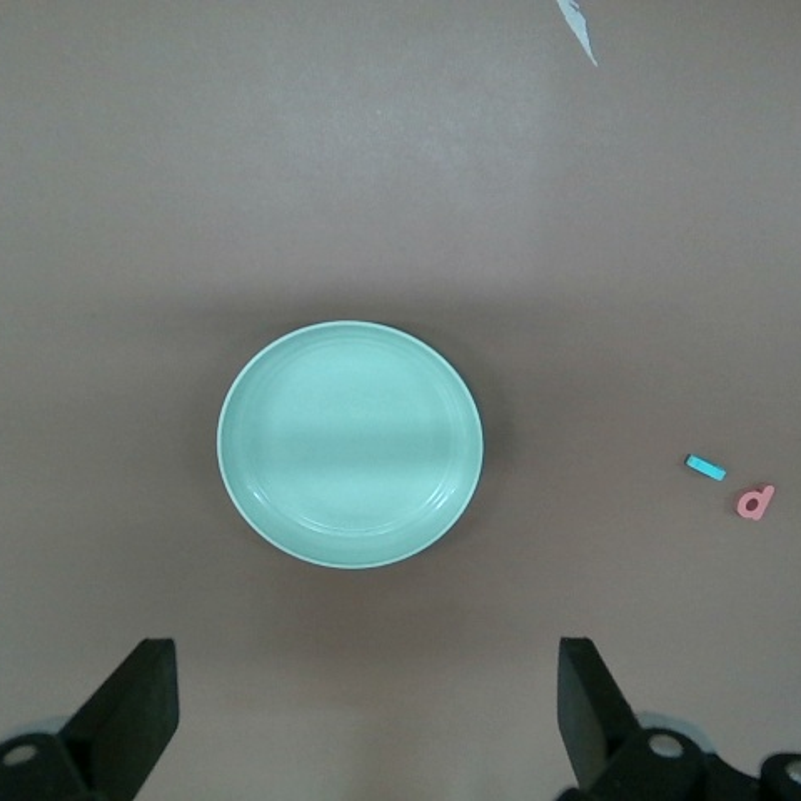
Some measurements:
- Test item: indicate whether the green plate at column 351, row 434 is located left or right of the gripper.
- Easy: left.
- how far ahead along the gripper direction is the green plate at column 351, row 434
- Around 0.344 meters to go.
